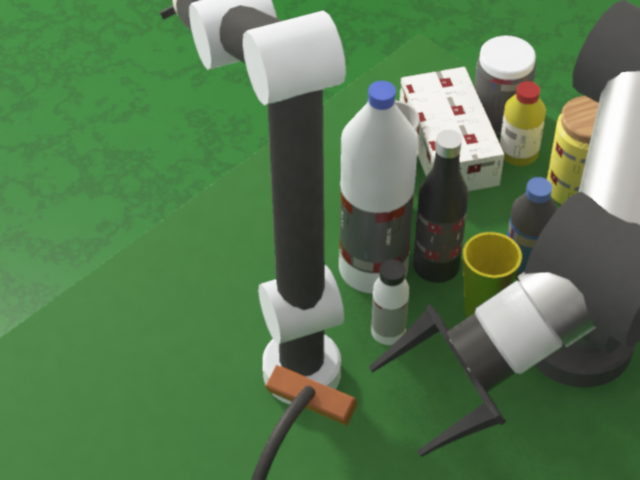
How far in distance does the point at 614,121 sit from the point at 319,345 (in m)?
0.469

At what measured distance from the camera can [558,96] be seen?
3276 millimetres

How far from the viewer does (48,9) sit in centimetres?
346.1

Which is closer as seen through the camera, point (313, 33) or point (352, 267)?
point (313, 33)

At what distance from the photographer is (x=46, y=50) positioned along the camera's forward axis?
3370 millimetres

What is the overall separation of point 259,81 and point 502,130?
26.20 inches

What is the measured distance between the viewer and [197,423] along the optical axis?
169.7cm

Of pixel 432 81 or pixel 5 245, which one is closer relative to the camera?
pixel 432 81

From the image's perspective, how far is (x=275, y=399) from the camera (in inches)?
67.68

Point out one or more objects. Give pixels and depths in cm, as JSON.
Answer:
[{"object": "jar", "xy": [502, 75], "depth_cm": 191.2}]

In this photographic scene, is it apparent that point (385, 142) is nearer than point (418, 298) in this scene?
Yes

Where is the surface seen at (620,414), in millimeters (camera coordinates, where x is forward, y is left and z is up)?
(1707, -353, -205)

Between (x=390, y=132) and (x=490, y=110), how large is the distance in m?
0.371

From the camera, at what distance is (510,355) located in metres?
1.307

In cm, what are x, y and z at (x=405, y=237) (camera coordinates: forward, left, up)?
(176.5, -10.4, 0.3)

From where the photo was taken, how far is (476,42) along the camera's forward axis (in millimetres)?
3390

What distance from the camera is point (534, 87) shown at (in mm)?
1891

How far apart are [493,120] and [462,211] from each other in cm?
27.4
